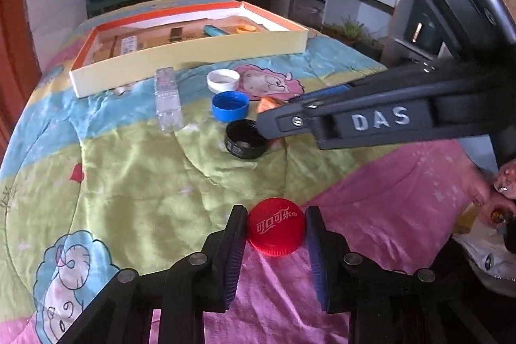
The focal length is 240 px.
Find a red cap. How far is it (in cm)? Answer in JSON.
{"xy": [276, 232], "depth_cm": 11.0}
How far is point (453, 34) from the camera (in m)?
0.067
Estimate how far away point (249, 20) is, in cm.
41.2
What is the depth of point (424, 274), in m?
0.063
